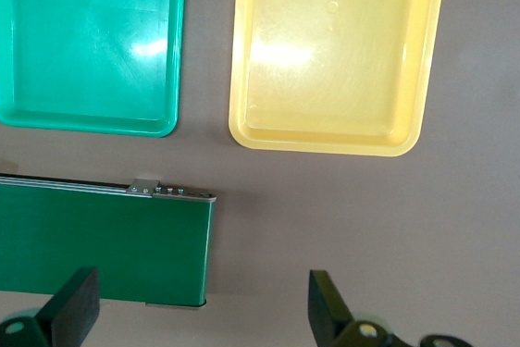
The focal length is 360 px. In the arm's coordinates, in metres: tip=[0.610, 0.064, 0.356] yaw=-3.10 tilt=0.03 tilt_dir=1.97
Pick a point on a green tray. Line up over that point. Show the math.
Green tray: pixel (85, 21)
Going straight down, the gripper lands at: (218, 152)
Gap right in the image ≈ -0.175 m
Gap up in the image ≈ 0.184 m
Image right, in the arm's axes = (cos(yaw), sin(yaw)) = (cos(-3.10), sin(-3.10)) = (-0.999, -0.042)
Image up, in the arm's axes = (-sin(yaw), cos(yaw)) = (0.042, -0.999)
Move = gap right · image right + gap up · image up = -0.175 · (-0.999, -0.042) + 0.184 · (0.042, -0.999) = (0.183, -0.176) m
New position = tip + move = (0.610, 0.064) + (0.183, -0.176) = (0.793, -0.112) m
Length of the move = √(0.183² + (-0.176)²) = 0.254 m
Lined up already (within 0.02 m)? 0.254 ≥ 0.02, so no
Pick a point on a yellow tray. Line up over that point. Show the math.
Yellow tray: pixel (335, 35)
Going straight down, the gripper lands at: (218, 152)
Gap right in the image ≈ 0.165 m
Gap up in the image ≈ 0.161 m
Image right, in the arm's axes = (cos(yaw), sin(yaw)) = (cos(-3.10), sin(-3.10)) = (-0.999, -0.042)
Image up, in the arm's axes = (-sin(yaw), cos(yaw)) = (0.042, -0.999)
Move = gap right · image right + gap up · image up = 0.165 · (-0.999, -0.042) + 0.161 · (0.042, -0.999) = (-0.158, -0.168) m
New position = tip + move = (0.610, 0.064) + (-0.158, -0.168) = (0.452, -0.104) m
Length of the move = √((-0.158)² + (-0.168)²) = 0.231 m
Lined up already (within 0.02 m)? 0.231 ≥ 0.02, so no
